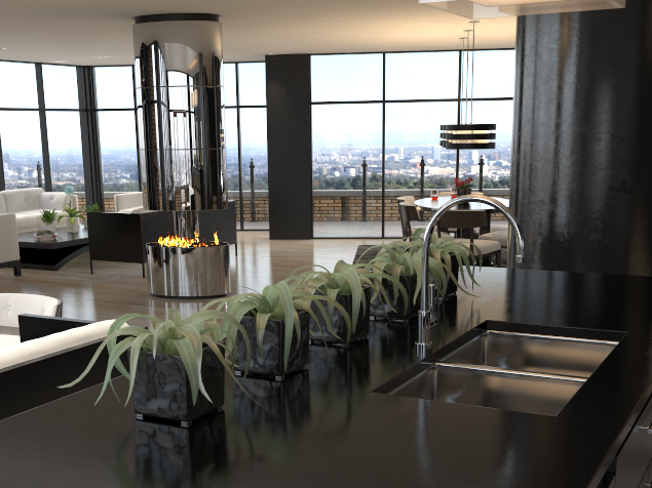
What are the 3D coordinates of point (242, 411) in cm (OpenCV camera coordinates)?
(-18, 36, 192)

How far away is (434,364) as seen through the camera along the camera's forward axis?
244 cm

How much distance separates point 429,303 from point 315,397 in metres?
0.60

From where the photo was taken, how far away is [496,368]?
2.38m

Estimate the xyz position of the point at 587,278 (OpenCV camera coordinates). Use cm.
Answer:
(103, 14, 361)

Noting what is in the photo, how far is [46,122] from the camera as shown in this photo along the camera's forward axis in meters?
14.6

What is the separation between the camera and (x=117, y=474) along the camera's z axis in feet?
5.12

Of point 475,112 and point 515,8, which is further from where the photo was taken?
point 475,112

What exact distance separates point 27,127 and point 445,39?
259 inches

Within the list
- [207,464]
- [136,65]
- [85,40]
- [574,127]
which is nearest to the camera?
[207,464]

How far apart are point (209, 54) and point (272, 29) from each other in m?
1.65

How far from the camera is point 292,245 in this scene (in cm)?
1342

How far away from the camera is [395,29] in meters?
10.7

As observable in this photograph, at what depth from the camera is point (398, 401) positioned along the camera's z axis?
6.52 ft

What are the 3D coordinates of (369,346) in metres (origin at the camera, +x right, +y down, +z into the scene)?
(0.12, 0.28, 2.51)

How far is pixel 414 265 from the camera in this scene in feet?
9.23

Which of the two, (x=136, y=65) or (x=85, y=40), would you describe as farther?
(x=85, y=40)

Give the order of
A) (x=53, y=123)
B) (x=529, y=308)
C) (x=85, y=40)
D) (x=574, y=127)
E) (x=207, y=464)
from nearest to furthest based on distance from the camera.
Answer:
(x=207, y=464) → (x=529, y=308) → (x=574, y=127) → (x=85, y=40) → (x=53, y=123)

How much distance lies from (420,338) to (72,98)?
13696mm

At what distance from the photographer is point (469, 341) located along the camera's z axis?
2.71 metres

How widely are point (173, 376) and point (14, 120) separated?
518 inches

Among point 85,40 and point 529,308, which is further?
point 85,40

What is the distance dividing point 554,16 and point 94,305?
573 cm
